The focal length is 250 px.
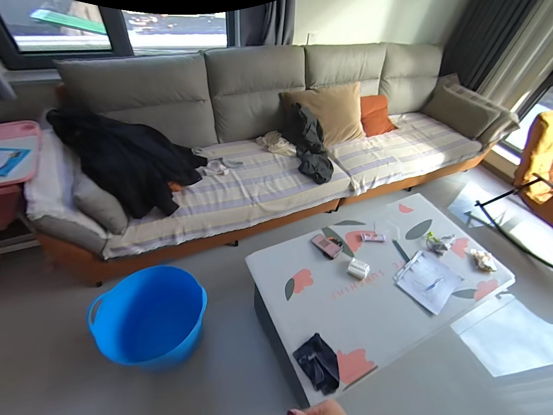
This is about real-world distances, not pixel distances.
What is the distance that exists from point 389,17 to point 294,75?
3.183 feet

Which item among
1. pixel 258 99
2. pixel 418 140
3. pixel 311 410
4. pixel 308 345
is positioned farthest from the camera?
pixel 418 140

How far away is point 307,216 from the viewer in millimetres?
1892

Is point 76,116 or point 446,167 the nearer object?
point 76,116

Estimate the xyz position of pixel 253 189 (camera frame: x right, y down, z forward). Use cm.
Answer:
(-14.8, -11.7, 159.9)

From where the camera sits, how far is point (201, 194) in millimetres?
1512

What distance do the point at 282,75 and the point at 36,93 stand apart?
1.56m

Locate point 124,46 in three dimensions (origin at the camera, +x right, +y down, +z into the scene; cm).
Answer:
(-95.6, -100.9, 158.4)

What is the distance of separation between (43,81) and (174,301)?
159.9cm

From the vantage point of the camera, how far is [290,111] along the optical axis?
1.91 metres

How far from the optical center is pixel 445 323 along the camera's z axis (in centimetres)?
118.2

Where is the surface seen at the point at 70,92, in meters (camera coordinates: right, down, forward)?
(-1.092, -0.609, 1.337)

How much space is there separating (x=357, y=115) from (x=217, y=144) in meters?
1.10

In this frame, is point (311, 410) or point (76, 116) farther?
point (76, 116)

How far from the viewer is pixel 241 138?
1.91 metres

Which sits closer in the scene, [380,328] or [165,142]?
[380,328]

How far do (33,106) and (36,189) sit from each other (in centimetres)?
78.7

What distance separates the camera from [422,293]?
1242mm

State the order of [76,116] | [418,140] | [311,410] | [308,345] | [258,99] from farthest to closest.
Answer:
[418,140], [258,99], [76,116], [308,345], [311,410]

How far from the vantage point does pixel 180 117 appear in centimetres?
167.6

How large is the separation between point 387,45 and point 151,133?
6.168 feet

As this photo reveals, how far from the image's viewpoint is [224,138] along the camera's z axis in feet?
6.12

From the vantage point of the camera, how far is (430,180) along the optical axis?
2245 millimetres
